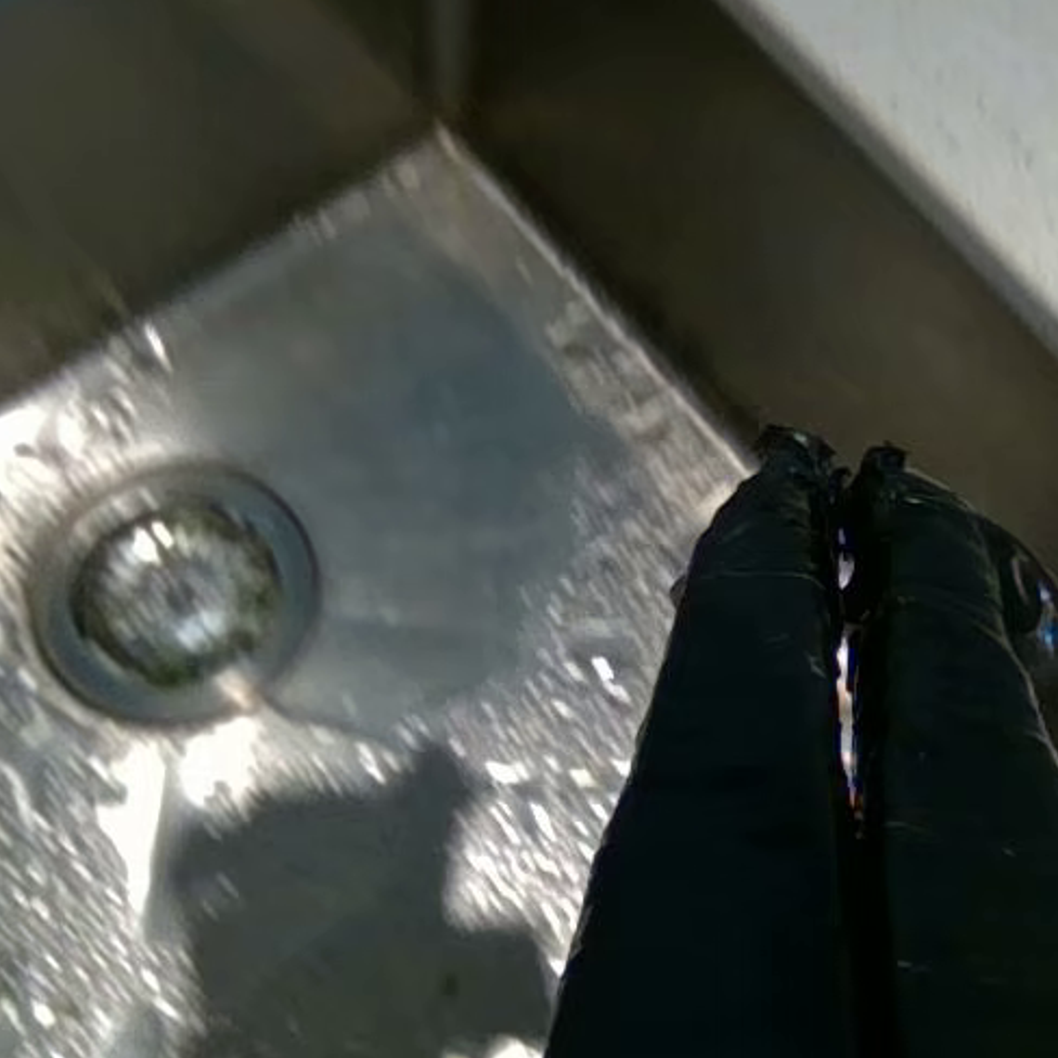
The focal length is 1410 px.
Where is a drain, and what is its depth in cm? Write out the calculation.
Pixel: (174, 571)
Endpoints: (35, 627), (312, 565)
Size in pixels = √((312 - 35)² + (627 - 565)²) = 284 px
True size ≈ 11.7 cm
Depth = focal length · true size / size in pixels = 1410 · 11.7 / 284 = 58.1 cm
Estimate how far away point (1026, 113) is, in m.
0.482
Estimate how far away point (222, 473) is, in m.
0.624
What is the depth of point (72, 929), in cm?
56.0
